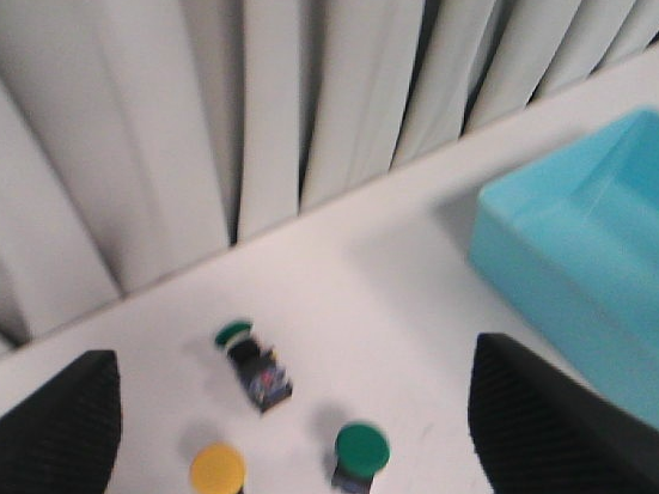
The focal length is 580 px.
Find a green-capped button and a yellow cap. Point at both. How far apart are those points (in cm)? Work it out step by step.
Green-capped button: pixel (361, 443), depth ≈ 41.5 cm
Yellow cap: pixel (218, 469), depth ≈ 40.1 cm
Difference across the image ≈ 10.0 cm
Depth difference = 41.5 - 40.1 = 1.4 cm
Total distance = √(difference across the image² + depth difference²) = √(10.0² + 1.4²) = 10.1 cm
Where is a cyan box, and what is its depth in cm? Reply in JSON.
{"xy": [584, 237], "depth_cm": 61.3}
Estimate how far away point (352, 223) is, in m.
0.635
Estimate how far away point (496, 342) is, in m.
0.104
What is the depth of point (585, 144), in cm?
57.4
